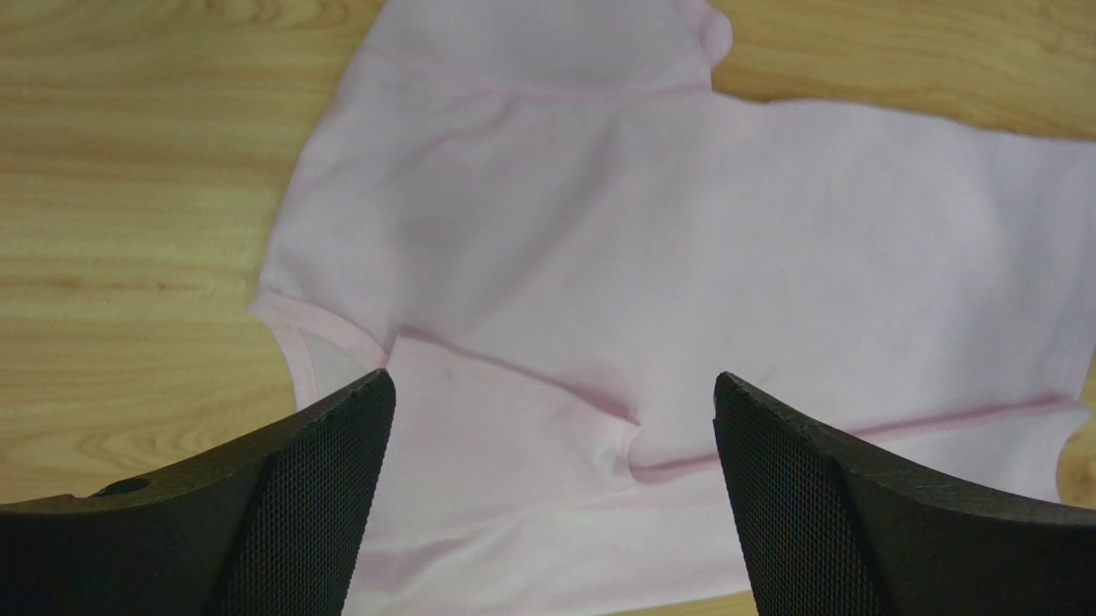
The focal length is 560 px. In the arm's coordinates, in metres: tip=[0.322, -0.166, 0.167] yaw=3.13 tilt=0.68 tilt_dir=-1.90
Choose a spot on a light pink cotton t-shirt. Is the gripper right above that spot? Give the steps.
Light pink cotton t-shirt: at (580, 233)
Where the gripper would land: (484, 281)
Gap right in the picture ≈ 0.053 m
Gap up in the picture ≈ 0.025 m
Picture right, in the arm's axes = (cos(yaw), sin(yaw)) = (cos(3.13), sin(3.13)) = (-1.000, 0.012)
Picture up, in the arm's axes = (-sin(yaw), cos(yaw)) = (-0.012, -1.000)
Move = gap right · picture right + gap up · picture up = 0.053 · (-1.000, 0.012) + 0.025 · (-0.012, -1.000) = (-0.053, -0.024) m
Target = tip + move = (0.322, -0.166) + (-0.053, -0.024) = (0.269, -0.190) m
Length of the move = √((-0.053)² + (-0.024)²) = 0.058 m
Lined up (within 0.02 m)? 0.058 ≥ 0.02, so no
